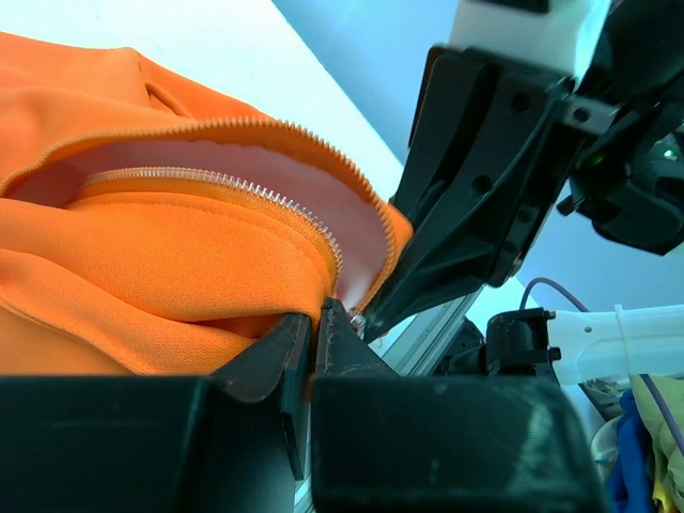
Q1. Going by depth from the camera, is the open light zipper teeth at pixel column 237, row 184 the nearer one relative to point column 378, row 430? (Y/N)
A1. N

